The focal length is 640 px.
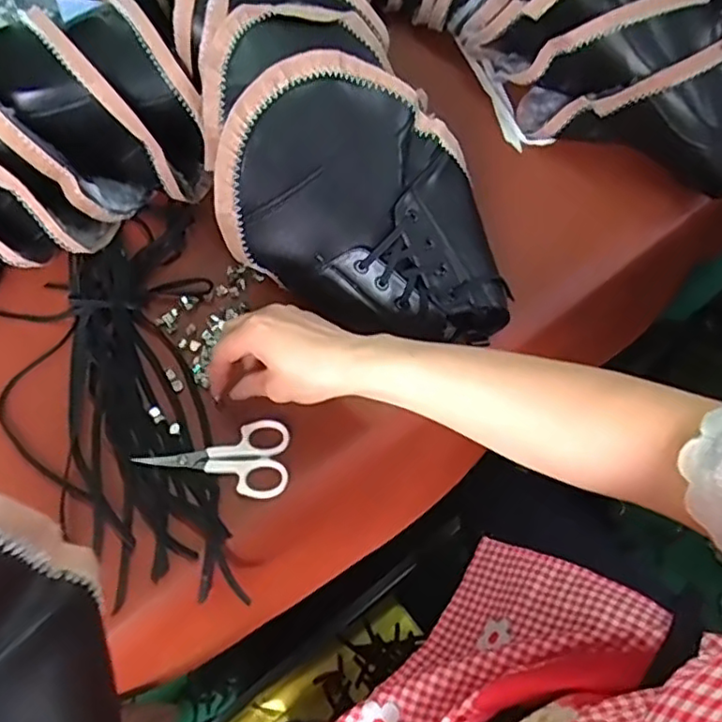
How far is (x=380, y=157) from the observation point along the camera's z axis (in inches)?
19.54

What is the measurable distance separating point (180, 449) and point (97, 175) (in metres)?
0.299

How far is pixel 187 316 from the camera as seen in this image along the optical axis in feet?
1.875

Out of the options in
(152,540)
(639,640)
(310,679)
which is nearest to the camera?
(152,540)

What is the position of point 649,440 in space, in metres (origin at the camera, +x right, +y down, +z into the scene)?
(0.170, 0.047, 0.378)

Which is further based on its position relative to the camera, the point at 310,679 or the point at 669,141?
the point at 310,679

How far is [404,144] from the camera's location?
49.8cm

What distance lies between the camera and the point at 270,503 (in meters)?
0.490

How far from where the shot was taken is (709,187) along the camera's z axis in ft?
2.014

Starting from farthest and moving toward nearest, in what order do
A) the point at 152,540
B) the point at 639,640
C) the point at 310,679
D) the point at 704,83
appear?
1. the point at 310,679
2. the point at 704,83
3. the point at 639,640
4. the point at 152,540

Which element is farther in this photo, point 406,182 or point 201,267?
point 201,267

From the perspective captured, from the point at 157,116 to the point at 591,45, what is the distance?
0.403 meters

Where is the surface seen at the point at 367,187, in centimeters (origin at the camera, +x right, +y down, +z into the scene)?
(0.5, -13.7, 50.4)

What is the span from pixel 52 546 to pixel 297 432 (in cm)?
23.3

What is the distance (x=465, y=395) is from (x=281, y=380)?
13.1 centimetres

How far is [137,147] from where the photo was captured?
1.948 ft

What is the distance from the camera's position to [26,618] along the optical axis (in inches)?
10.97

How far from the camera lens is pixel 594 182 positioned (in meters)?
0.630

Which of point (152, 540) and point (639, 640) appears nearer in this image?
point (152, 540)

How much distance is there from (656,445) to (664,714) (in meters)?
0.161

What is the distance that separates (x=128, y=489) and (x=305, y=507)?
0.442 feet

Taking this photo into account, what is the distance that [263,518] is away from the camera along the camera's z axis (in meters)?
0.489

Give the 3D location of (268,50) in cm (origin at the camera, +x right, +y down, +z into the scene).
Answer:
(-7.5, -25.3, 52.2)
